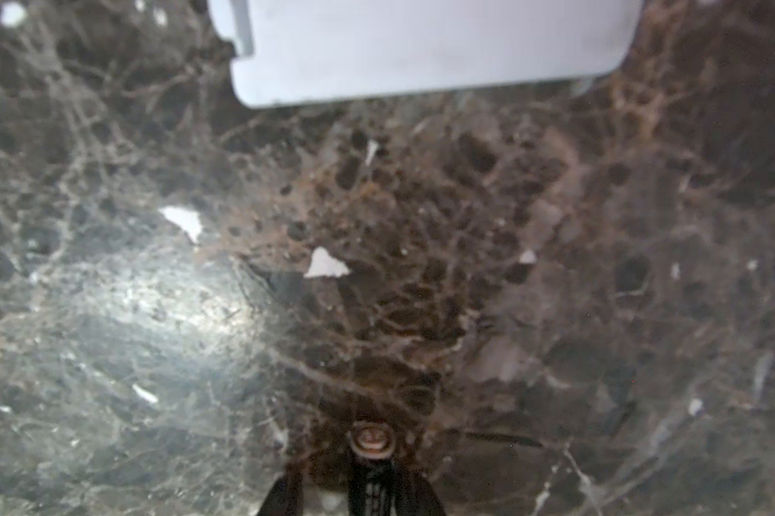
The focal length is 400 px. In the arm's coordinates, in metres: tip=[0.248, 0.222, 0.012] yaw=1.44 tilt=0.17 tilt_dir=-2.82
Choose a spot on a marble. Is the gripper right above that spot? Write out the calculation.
Marble: at (621, 314)
Where the gripper would land: (342, 500)
Error right in the picture ≈ 0.055 m
Error up in the picture ≈ 0.047 m
Picture right, in the arm's axes = (cos(yaw), sin(yaw)) = (cos(1.44), sin(1.44)) = (0.130, 0.991)
Picture up, in the arm's axes = (-sin(yaw), cos(yaw)) = (-0.991, 0.130)
Move = error right × picture right + error up × picture up = 0.055 × (0.130, 0.991) + 0.047 × (-0.991, 0.130) = (-0.039, 0.061) m
Target = tip + move = (0.248, 0.222) + (-0.039, 0.061) = (0.209, 0.283) m
Distance to move = √((-0.039)² + 0.061²) = 0.072 m
Lined up (within 0.02 m)? 0.072 ≥ 0.02, so no
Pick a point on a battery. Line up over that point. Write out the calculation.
Battery: at (372, 438)
Where the gripper would land: (342, 500)
Error right in the picture ≈ 0.007 m
Error up in the picture ≈ 0.017 m
Picture right, in the arm's axes = (cos(yaw), sin(yaw)) = (cos(1.44), sin(1.44)) = (0.130, 0.991)
Picture up, in the arm's axes = (-sin(yaw), cos(yaw)) = (-0.991, 0.130)
Move = error right × picture right + error up × picture up = 0.007 × (0.130, 0.991) + 0.017 × (-0.991, 0.130) = (-0.016, 0.009) m
Target = tip + move = (0.248, 0.222) + (-0.016, 0.009) = (0.232, 0.231) m
Distance to move = √((-0.016)² + 0.009²) = 0.018 m
Lined up to begin with (within 0.02 m)? 0.018 < 0.02, so yes
